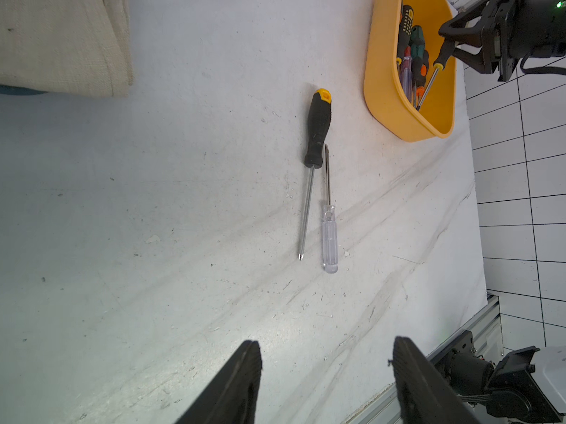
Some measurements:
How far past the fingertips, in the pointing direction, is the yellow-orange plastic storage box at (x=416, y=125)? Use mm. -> 291 mm
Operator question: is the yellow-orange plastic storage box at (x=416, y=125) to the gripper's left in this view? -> Nope
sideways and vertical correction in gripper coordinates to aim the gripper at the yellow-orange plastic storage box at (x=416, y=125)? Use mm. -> Right: 139 mm; up: 38 mm
